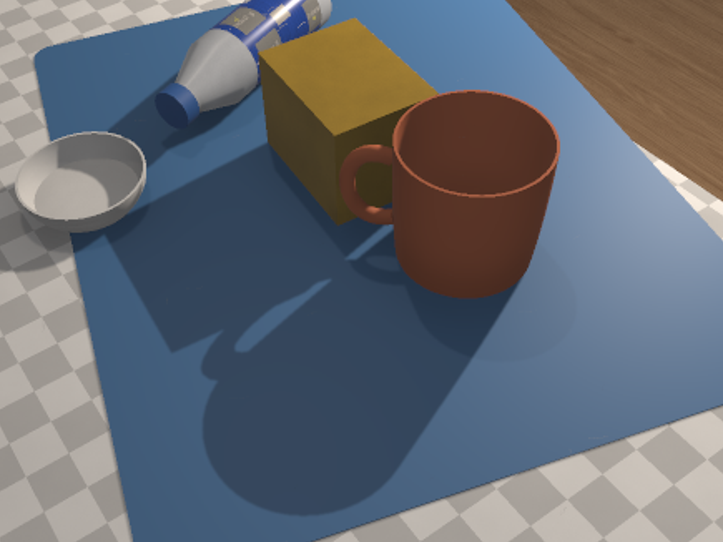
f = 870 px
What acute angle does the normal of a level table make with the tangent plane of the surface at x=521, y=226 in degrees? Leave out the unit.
1

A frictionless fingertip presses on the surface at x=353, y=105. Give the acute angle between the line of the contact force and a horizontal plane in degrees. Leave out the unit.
90

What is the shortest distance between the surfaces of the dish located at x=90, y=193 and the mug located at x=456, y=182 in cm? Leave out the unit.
13.8

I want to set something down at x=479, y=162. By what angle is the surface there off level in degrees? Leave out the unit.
87

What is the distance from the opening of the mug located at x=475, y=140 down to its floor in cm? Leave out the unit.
8.3

